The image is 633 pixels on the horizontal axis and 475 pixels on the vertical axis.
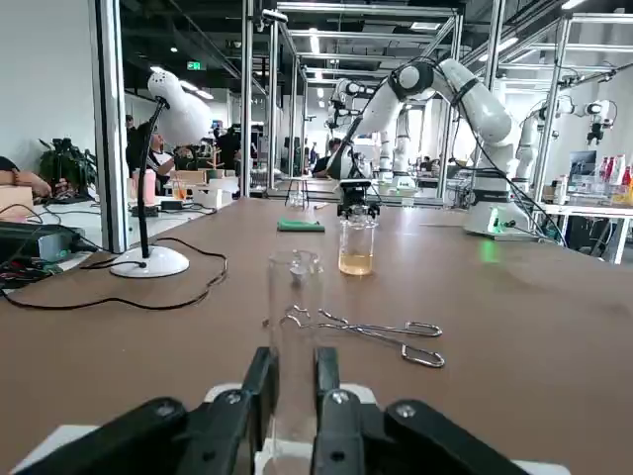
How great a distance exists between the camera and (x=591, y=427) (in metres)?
0.335

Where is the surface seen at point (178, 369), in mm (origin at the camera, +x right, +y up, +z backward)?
(-144, -130, -393)

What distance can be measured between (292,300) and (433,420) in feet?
0.208

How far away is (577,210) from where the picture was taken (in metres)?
2.509

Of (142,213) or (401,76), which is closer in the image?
(142,213)

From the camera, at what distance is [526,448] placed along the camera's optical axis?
305 millimetres

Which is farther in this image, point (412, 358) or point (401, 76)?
point (401, 76)

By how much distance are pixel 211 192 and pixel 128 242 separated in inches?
36.16

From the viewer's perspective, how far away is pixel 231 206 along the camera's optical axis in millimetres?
1664

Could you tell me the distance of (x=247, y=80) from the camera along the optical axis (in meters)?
1.976

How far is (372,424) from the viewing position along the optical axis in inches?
4.05

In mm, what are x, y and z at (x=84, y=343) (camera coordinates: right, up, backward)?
(-268, -116, -436)

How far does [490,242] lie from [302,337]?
3.711ft

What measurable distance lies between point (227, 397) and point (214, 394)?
0.889 ft

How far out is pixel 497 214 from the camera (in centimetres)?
122.2

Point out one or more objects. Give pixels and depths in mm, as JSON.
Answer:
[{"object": "upright test tube", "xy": [295, 307], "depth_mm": 142}]

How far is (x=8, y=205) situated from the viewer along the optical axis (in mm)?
1165

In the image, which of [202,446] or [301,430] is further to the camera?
[301,430]
